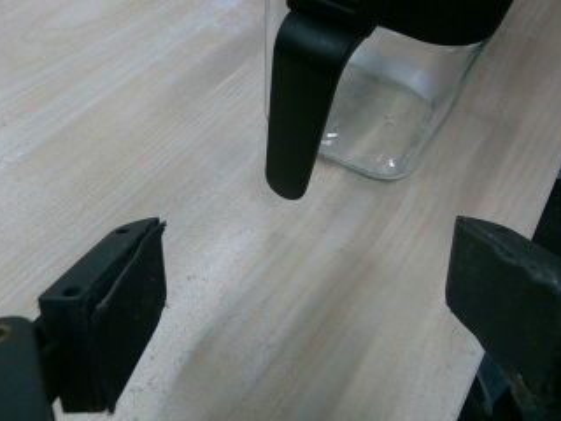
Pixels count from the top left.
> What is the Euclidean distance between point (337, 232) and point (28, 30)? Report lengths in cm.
20.2 cm
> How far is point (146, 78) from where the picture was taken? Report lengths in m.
0.190 m
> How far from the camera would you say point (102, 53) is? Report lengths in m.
0.199 m
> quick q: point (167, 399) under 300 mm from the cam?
yes
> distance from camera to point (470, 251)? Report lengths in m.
0.086 m
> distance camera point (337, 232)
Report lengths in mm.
149 mm
